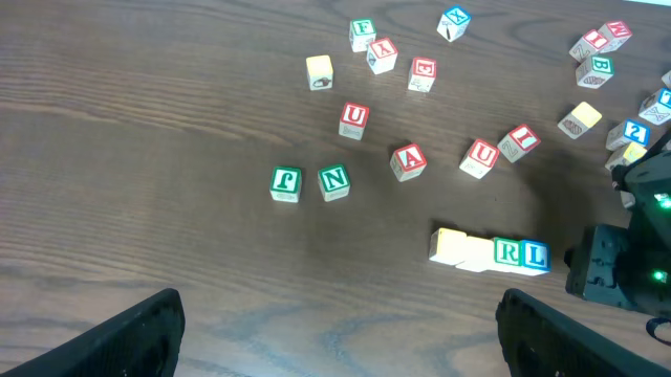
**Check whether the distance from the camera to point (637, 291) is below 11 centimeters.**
no

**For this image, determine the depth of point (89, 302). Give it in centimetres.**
34.7 centimeters

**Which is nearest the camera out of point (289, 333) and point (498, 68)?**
point (289, 333)

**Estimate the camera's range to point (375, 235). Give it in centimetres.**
38.7 centimeters

